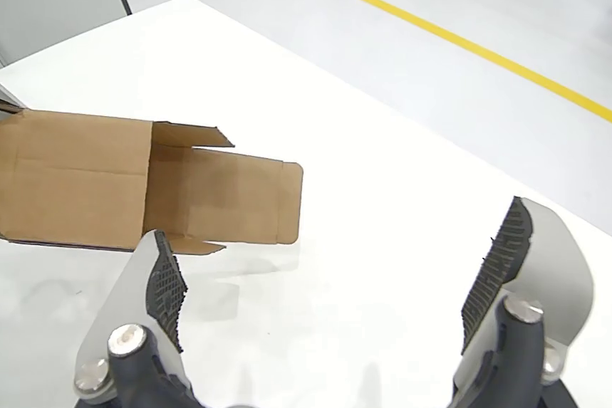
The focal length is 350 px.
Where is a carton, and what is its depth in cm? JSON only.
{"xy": [63, 179], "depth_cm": 21.2}
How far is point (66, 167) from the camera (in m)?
0.212
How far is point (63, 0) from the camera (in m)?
0.805
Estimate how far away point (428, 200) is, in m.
0.433
